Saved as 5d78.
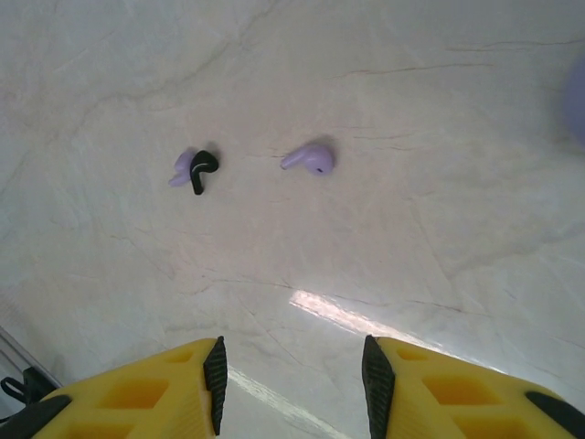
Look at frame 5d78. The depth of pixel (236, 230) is 24.0 centimetres.
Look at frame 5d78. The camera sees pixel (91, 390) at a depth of 6.4 centimetres.
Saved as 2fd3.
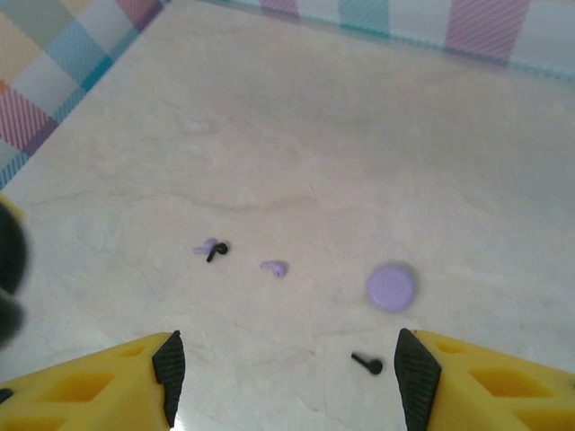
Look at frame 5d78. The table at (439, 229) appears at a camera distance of 17.0 centimetres.
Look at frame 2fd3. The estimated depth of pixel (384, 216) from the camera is 42.1 centimetres.
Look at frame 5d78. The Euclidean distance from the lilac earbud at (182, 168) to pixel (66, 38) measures 18.8 centimetres.
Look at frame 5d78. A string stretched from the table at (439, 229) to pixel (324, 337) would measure 9.4 centimetres.
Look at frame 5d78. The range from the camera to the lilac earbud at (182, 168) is 24.5 centimetres.
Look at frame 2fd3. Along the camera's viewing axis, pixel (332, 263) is 41.4 centimetres out.
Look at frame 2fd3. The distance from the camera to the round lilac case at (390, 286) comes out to 36.8 centimetres.
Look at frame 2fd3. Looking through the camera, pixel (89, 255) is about 51.7 centimetres away.
